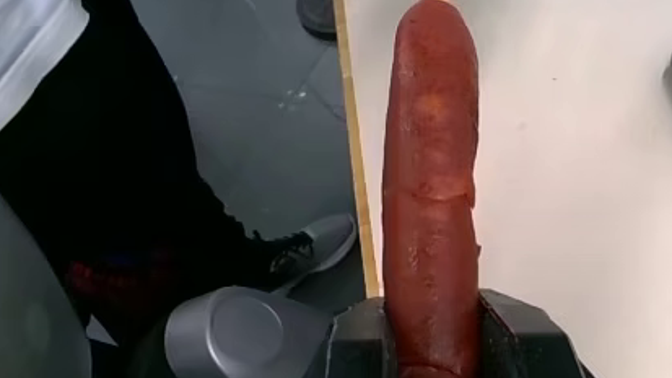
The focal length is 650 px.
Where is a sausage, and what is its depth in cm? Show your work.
Pixel: (432, 248)
Edge pixels: (387, 296), (478, 293)
Size in the image = √((478 - 387)² + (296 - 293)²) = 91 px
Actual size ≈ 1.2 cm
Depth = focal length · actual size / size in the image = 650 · 1.2 / 91 = 8.6 cm
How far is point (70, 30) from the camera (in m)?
0.537
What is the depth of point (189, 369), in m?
0.428
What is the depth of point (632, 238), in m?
0.271
